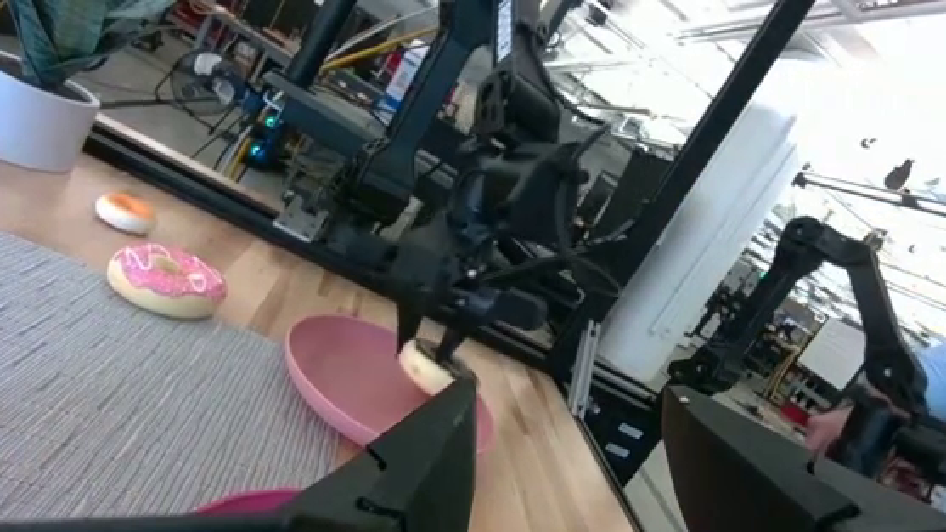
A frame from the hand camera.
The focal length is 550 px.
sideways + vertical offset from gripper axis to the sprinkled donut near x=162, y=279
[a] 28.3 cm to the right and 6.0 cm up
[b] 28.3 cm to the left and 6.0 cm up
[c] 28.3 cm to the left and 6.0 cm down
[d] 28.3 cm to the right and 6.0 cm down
[c]
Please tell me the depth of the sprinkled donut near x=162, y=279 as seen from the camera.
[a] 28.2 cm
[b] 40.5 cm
[b]
